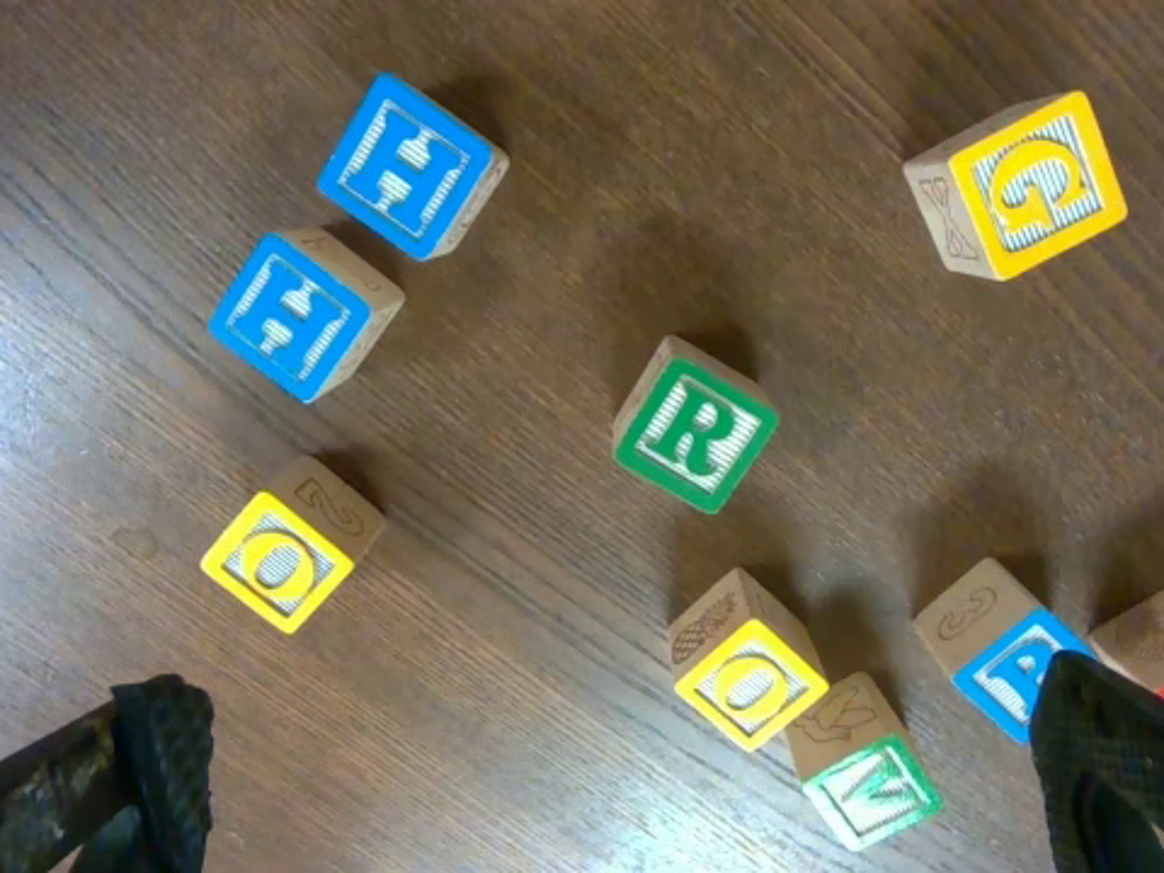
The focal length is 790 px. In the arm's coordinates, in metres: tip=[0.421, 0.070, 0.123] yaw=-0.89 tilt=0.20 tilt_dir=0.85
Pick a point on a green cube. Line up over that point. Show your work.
Green cube: at (697, 423)
Where the gripper would land: (610, 439)
Offset right in the picture ≈ 0.021 m
Offset up in the picture ≈ 0.013 m
Picture right, in the arm's axes = (cos(yaw), sin(yaw)) = (cos(-0.89), sin(-0.89)) = (0.629, -0.777)
Picture up, in the arm's axes = (-sin(yaw), cos(yaw)) = (0.777, 0.629)
Move = offset right * picture right + offset up * picture up = 0.021 * (0.629, -0.777) + 0.013 * (0.777, 0.629) = (0.023, -0.008) m
New position = tip + move = (0.421, 0.070) + (0.023, -0.008) = (0.444, 0.062) m
Length of the move = sqrt(0.023^2 + (-0.008)^2) = 0.024 m
Lined up before moving (within 0.02 m)? 0.024 >= 0.02, so no
